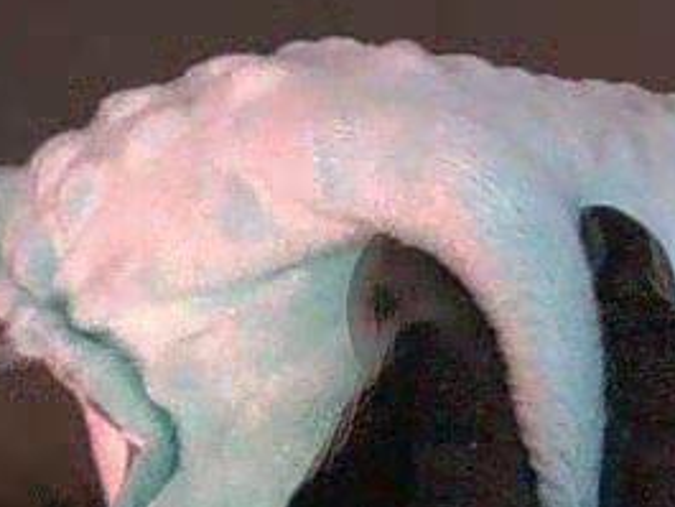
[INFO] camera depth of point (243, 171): 4.4 inches
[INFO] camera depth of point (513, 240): 3.0 inches
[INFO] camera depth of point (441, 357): 2.8 inches
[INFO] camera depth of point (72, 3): 16.9 inches
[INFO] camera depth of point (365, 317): 3.4 inches
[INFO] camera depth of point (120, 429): 5.2 inches
